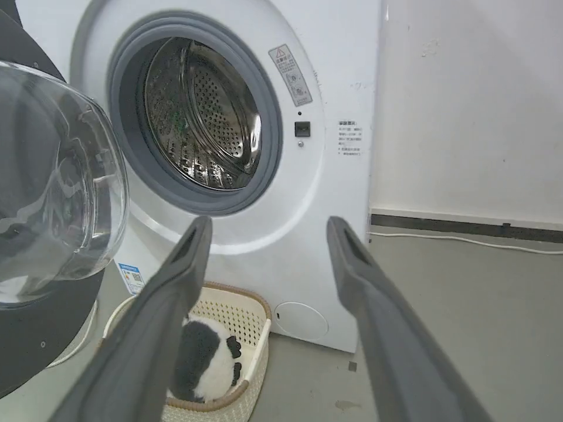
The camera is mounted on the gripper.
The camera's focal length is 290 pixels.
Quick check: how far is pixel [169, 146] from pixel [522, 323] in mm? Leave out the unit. 888
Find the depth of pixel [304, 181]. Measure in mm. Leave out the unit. 452
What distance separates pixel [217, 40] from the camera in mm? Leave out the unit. 387
